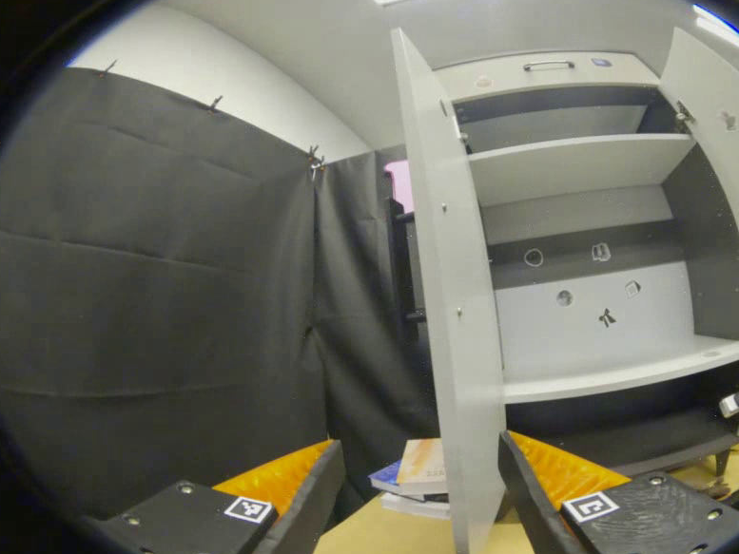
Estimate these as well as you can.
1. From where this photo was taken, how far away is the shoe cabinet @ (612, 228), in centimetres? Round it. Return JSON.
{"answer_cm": 55}
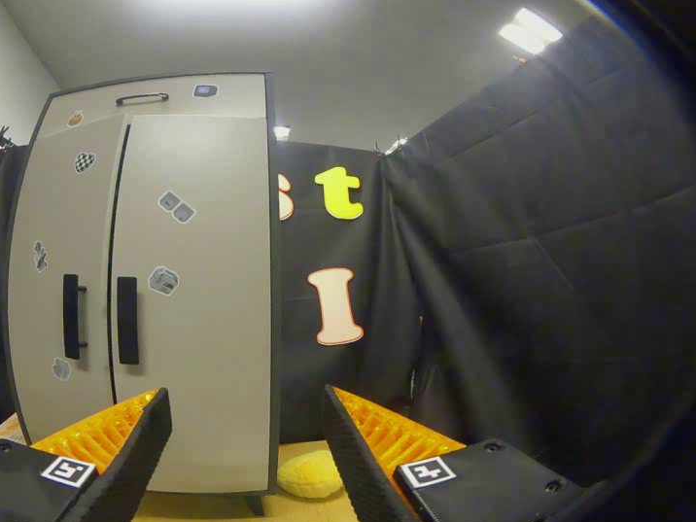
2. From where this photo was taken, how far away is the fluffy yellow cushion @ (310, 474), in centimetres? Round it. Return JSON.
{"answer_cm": 52}
